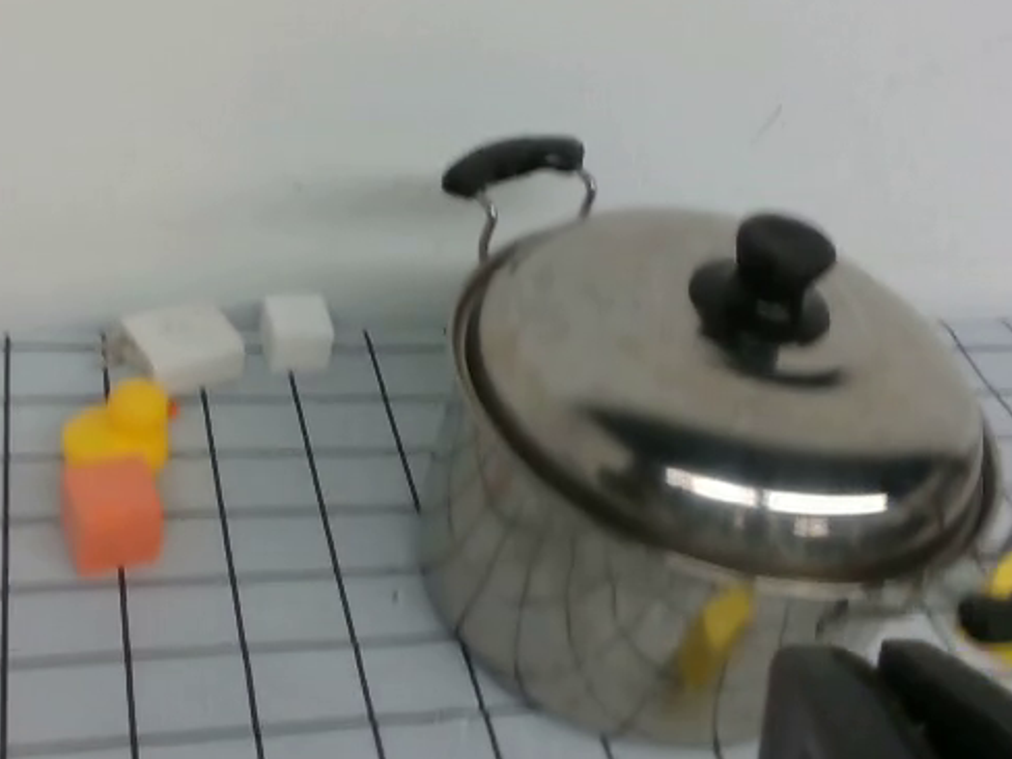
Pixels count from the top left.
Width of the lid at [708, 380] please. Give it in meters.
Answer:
About 0.195 meters, judging by the image.
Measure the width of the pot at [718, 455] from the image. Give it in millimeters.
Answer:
Somewhere near 220 millimeters.
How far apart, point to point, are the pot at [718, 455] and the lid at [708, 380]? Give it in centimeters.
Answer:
Roughly 3.5 centimeters in a straight line.
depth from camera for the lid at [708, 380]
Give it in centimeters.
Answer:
46.2 centimeters, roughly.
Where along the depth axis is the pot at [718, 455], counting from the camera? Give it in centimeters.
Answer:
The camera is 44.0 centimeters from the pot at [718, 455].
